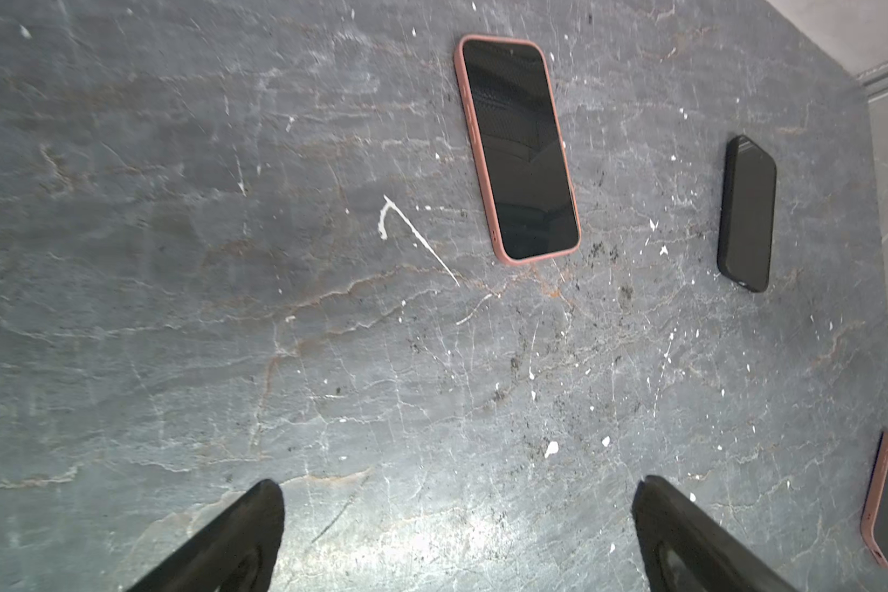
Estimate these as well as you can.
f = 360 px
Q1. Do the jaws appear to the left of the black case at (754, 282)? Format: JSON
A1. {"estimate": true}

Q2. If the phone case at (481, 38) stays put, which way does the black case at (754, 282) go to reach it, right or left? Format: JSON
A2. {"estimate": "left"}

Q3. Which way does the black case at (754, 282) need to move relative to the camera to reach the phone case at (481, 38), farther or closer? Format: JSON
A3. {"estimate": "closer"}

